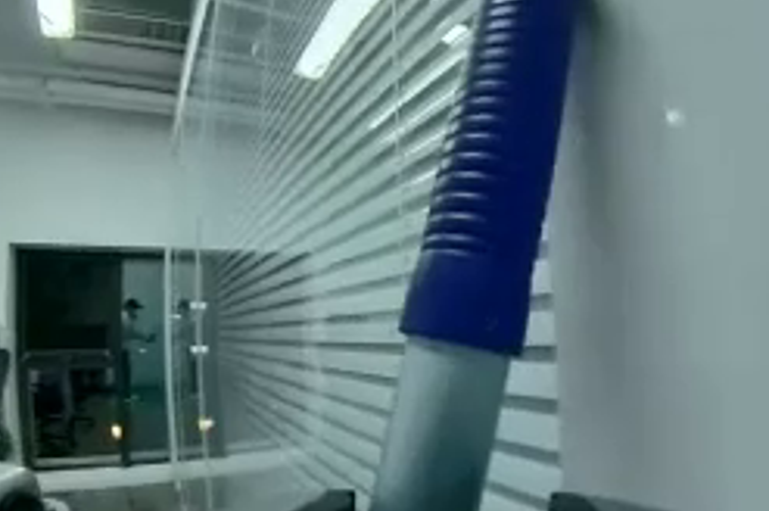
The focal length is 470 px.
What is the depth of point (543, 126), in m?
0.11
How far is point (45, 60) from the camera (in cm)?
293.5
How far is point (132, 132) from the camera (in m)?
3.58
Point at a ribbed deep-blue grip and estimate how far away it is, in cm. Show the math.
Position in the image: (481, 241)
Edge pixels: (452, 124), (556, 146)
Size in pixels = √((556 − 452)² + (146 − 124)²) = 106 px
Actual size ≈ 2.5 cm
Depth = focal length × actual size / size in pixels = 470 × 2.5 / 106 = 11.1 cm
